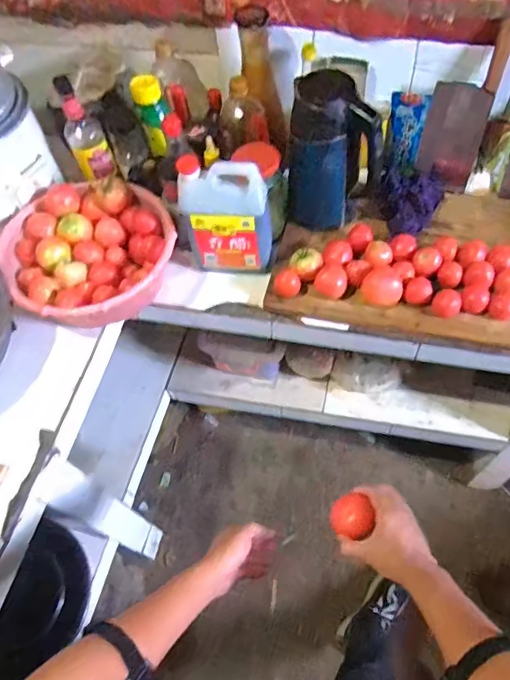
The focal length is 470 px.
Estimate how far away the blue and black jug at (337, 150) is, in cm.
88.0
